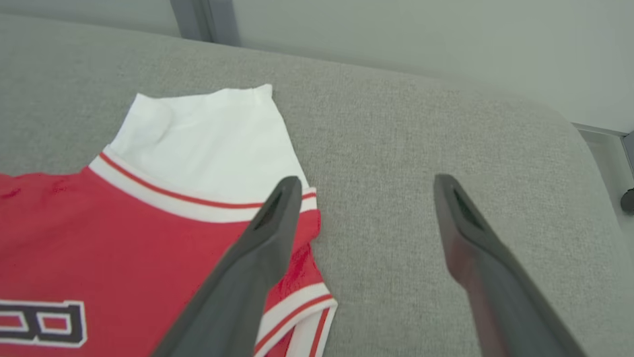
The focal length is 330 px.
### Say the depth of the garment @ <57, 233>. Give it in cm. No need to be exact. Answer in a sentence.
The garment @ <57, 233> is at a depth of 23 centimeters.

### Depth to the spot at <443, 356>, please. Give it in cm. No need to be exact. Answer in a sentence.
The depth of the spot at <443, 356> is 22 centimeters.

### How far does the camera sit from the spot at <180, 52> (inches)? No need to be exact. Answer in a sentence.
The z-distance from the camera to the spot at <180, 52> is 13 inches.

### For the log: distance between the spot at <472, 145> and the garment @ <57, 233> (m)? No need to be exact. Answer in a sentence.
The garment @ <57, 233> lies at a distance from the spot at <472, 145> of about 0.33 meters.

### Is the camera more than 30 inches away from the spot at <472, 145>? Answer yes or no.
no

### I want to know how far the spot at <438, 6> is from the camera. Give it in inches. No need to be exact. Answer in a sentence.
Relative to the camera, the spot at <438, 6> sits at a depth of 20 inches.

